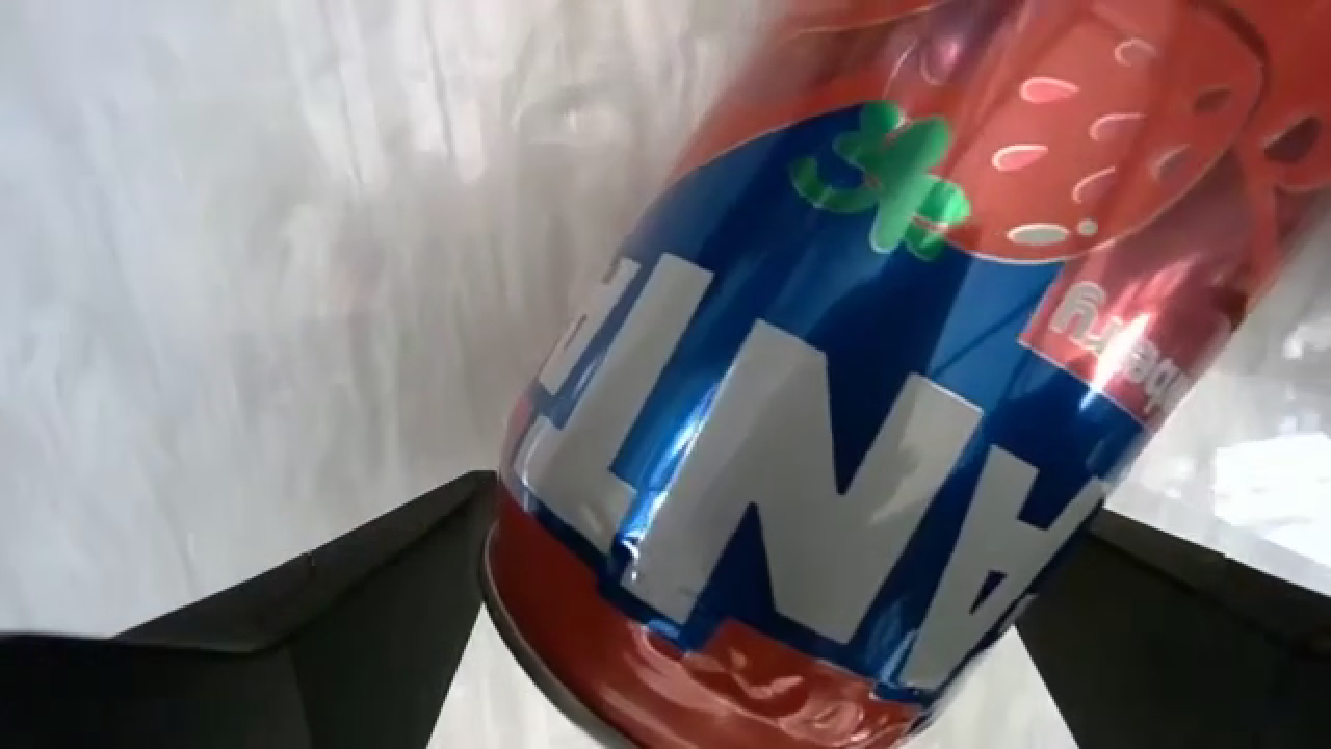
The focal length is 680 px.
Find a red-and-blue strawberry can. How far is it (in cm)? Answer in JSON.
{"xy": [832, 419], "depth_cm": 6.5}
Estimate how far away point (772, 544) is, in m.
0.066
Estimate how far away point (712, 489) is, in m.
0.067
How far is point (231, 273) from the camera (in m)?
0.108
